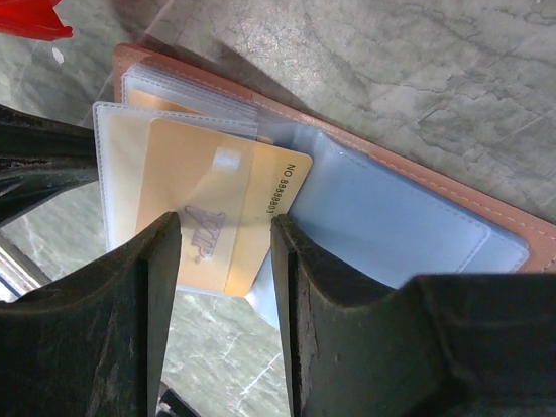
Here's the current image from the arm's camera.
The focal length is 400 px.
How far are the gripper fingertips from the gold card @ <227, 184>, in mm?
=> 18 mm away.
